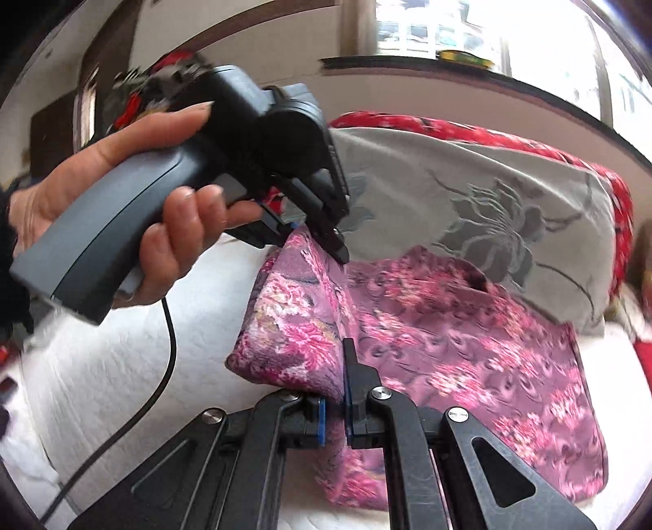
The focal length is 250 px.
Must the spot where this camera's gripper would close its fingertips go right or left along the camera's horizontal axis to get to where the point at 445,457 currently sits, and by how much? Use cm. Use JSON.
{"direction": "right", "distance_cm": 3.3}

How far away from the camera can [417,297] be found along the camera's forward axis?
0.262m

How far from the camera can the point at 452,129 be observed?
0.304 meters

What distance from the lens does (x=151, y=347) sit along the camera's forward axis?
21.7 centimetres

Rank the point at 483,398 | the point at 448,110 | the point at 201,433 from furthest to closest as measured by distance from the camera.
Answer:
the point at 448,110, the point at 483,398, the point at 201,433

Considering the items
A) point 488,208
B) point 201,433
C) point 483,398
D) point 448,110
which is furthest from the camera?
point 448,110

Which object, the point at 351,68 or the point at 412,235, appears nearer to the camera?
the point at 412,235

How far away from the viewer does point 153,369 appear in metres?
0.194

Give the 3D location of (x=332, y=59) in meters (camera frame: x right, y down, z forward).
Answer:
(0.009, -0.598, 0.505)

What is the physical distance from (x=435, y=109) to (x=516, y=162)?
0.357 m

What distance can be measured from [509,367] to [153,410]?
1.125 ft

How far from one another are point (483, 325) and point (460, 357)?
2.28 inches

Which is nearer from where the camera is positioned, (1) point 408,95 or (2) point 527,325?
(2) point 527,325

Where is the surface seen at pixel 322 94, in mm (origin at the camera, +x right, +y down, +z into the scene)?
(-21, -508, 571)

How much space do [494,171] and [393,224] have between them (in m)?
0.161

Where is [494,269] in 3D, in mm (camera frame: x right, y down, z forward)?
(201, -7, 259)

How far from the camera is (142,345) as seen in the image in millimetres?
217

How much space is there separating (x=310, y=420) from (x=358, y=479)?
0.112 meters

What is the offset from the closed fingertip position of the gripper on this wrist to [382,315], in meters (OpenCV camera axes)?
(0.054, 0.005, 0.125)

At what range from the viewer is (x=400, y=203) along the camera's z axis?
30.5cm

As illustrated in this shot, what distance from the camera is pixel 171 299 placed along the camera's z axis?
0.943 feet

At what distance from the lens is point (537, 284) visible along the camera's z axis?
23.9 centimetres

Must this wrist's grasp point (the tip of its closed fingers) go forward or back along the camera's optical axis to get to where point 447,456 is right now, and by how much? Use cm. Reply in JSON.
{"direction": "back", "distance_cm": 7.7}

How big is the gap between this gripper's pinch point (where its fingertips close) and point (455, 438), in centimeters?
8.5

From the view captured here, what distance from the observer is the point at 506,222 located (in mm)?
255

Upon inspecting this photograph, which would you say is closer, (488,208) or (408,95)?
(488,208)

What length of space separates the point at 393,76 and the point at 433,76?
106 mm
